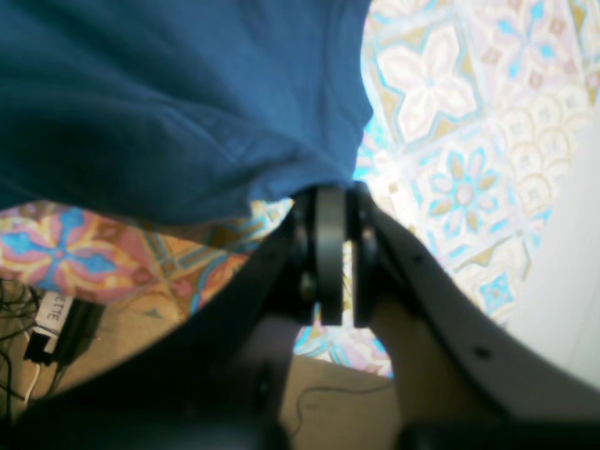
range offset the surface at (402, 142) behind the surface at (248, 311) (cm):
17.5
distance from camera to the surface at (356, 345) (cm):
25.4
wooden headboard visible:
No
white-labelled plug position in the image:
(54, 308)
